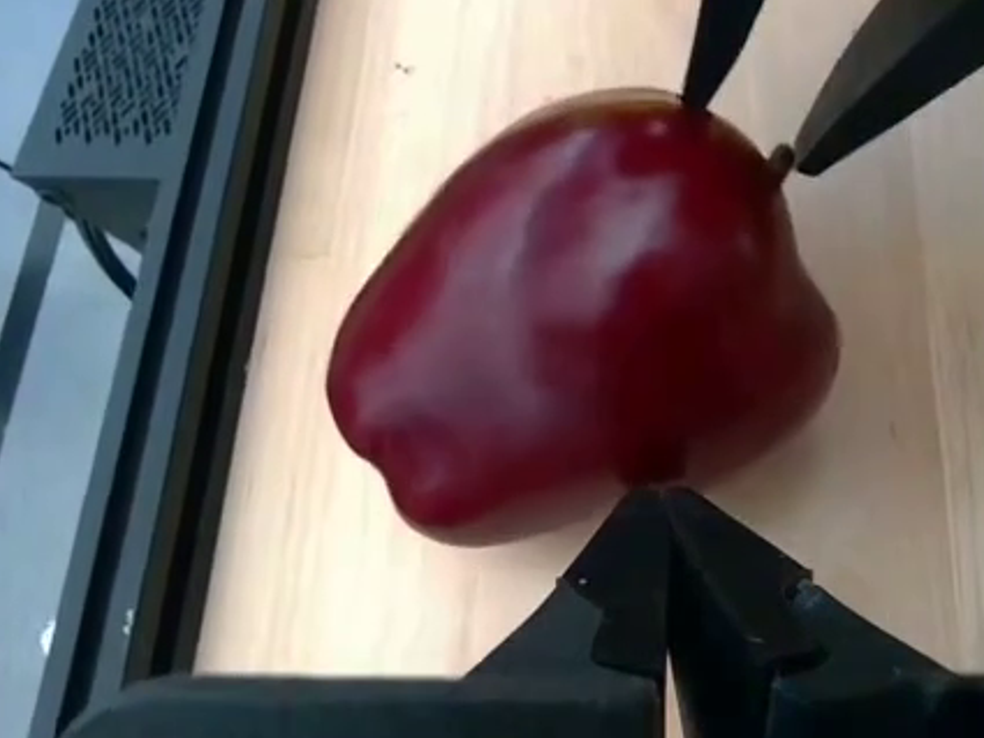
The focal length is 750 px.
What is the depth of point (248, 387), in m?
0.183
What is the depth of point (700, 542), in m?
0.084
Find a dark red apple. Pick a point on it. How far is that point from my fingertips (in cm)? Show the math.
Where the fingertips would meet: at (667, 532), depth ≈ 11.0 cm
Dark red apple: at (589, 334), depth ≈ 10.6 cm
Ahead = object depth - fingertip depth = 10.6 - 11.0 = -0.4 cm
Right of the fingertips ≈ -1.1 cm
Down from the fingertips ≈ -2.8 cm
Total distance = √(ahead² + right² + down²) = √((-0.4)² + (-1.1)² + (-2.8)²) = 3.0 cm
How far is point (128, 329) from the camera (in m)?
0.172
